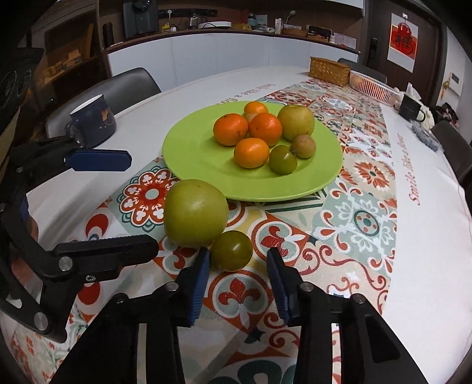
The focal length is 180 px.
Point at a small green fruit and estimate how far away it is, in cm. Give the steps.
Location: (232, 250)
Endpoints: (223, 270), (240, 231)
Span in the image = √((240 − 223)² + (270 − 231)²) = 43 px
Physical span ≈ 2.8 cm
Depth = focal length × physical span / span in the image = 180 × 2.8 / 43 = 11.7 cm
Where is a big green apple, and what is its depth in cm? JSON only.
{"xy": [195, 213], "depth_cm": 10.7}
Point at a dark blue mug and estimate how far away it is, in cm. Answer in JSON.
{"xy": [93, 119], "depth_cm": 21.7}
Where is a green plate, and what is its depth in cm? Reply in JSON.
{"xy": [189, 153], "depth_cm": 19.3}
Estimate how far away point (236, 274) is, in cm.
12.3
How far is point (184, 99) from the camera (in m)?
0.36
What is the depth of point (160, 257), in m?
0.13
